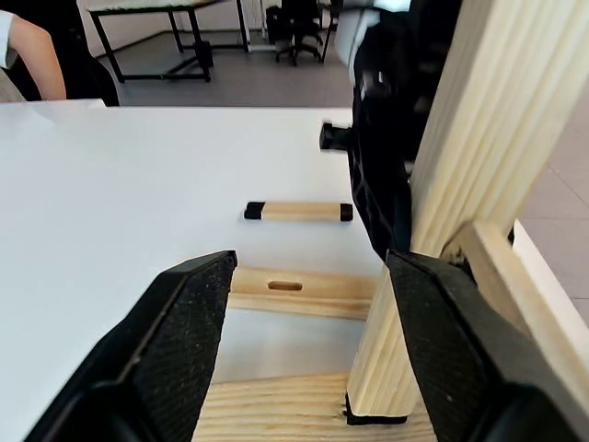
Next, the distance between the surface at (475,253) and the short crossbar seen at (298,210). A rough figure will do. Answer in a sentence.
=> The straight-line distance between the surface at (475,253) and the short crossbar seen at (298,210) is 24 cm.
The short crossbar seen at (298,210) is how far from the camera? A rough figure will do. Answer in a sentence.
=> The short crossbar seen at (298,210) sits 32 cm from the camera.
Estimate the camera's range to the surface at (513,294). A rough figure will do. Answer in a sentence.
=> The z-distance from the camera to the surface at (513,294) is 7 cm.
